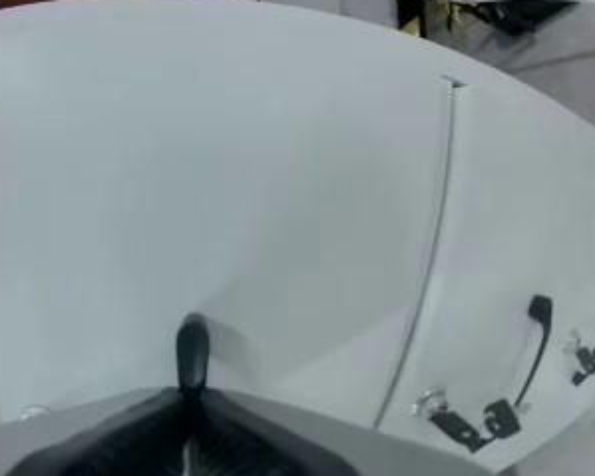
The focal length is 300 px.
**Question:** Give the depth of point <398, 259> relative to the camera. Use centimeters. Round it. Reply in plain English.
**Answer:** Depth: 13 cm.

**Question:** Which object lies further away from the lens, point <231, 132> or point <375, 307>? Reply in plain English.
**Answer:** Point <375, 307> is more distant.

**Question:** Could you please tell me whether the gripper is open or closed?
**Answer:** It looks closed.

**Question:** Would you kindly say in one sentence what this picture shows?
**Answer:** The picture shows a dark gripper in front of a large white surface with a groove, and black-headed keys by metal locks on the right.

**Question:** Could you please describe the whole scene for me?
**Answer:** A large, smooth white surface fills most of the view, with a long groove running down its right side. Keys with black heads are near round metal locks at the lower right, and dark gripper fingers reach in from the bottom. A grey floor and some dark and yellow items are partly visible at the top right.

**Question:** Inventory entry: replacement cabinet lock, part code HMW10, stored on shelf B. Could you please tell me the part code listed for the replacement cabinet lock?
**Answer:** HMW10

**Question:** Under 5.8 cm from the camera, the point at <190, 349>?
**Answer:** no

